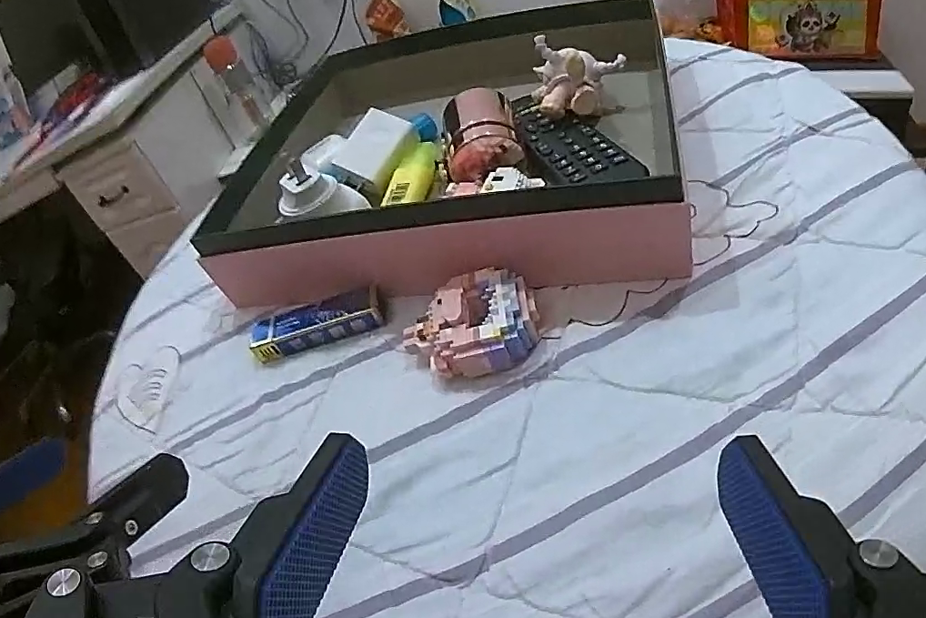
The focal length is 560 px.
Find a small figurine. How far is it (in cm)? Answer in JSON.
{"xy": [482, 320], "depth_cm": 25.1}
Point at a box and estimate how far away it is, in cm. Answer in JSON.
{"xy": [629, 230], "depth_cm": 24.8}
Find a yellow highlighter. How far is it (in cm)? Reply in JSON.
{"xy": [411, 181], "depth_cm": 33.5}
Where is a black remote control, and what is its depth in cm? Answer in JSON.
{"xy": [568, 148], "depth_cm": 31.7}
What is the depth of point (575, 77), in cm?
32.3
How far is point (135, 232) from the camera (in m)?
1.03
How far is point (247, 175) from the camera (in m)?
0.34
